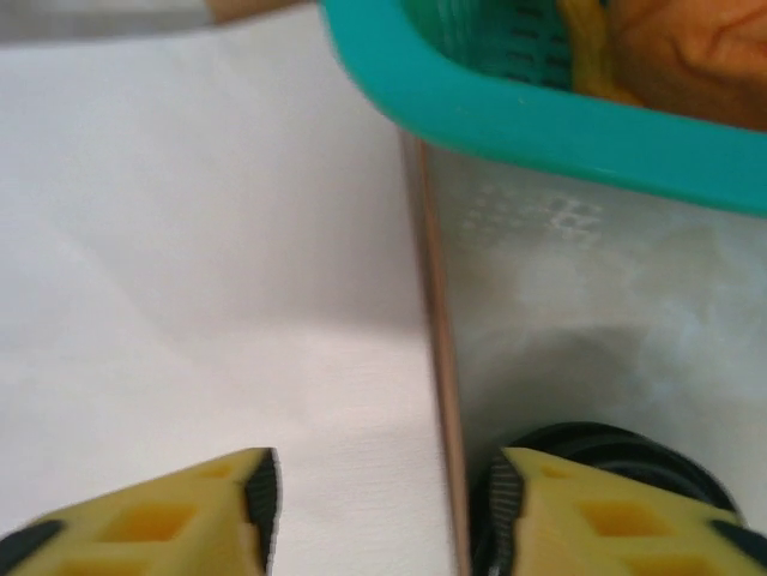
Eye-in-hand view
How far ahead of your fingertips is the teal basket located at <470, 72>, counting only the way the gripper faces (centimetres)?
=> 1.9 centimetres.
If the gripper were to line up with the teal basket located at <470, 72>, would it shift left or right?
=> Right.
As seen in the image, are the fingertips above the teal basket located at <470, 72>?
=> No.
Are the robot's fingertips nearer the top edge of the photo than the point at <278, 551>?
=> Yes.
